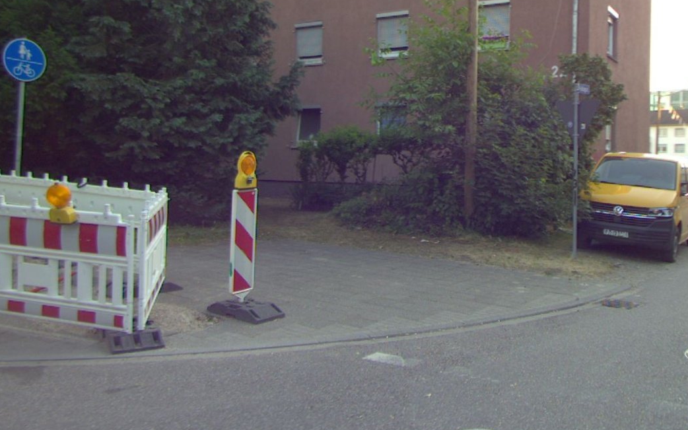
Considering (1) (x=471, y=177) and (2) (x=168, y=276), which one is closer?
(2) (x=168, y=276)

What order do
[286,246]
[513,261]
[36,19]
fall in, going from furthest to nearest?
[36,19]
[286,246]
[513,261]

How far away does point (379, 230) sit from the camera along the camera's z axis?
44.1ft

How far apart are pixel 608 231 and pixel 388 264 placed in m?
4.27

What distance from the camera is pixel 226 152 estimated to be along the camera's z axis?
42.3 feet

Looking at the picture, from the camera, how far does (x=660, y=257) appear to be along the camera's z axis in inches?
456

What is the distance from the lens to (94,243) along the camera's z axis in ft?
19.3

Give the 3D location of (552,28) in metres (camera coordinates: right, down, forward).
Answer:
(5.77, -4.94, 17.22)

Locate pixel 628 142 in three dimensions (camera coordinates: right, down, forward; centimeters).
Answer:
(996, -241, 2182)

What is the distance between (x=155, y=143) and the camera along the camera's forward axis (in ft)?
47.1

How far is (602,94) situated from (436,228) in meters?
5.93

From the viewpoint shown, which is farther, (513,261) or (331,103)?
(331,103)

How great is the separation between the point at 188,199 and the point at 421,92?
5.09m

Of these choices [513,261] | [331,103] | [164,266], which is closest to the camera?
[164,266]

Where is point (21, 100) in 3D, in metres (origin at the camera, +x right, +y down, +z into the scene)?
(-5.53, -1.93, 11.69)

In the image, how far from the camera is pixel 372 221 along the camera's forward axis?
13.8 metres

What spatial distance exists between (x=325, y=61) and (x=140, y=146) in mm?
11219

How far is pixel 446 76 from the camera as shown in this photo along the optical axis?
13138 mm

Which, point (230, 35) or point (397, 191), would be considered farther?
point (397, 191)

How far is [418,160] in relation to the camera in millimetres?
16116

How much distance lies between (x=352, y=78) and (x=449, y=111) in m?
8.84

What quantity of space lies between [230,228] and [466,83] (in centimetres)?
723

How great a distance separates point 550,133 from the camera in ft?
47.3
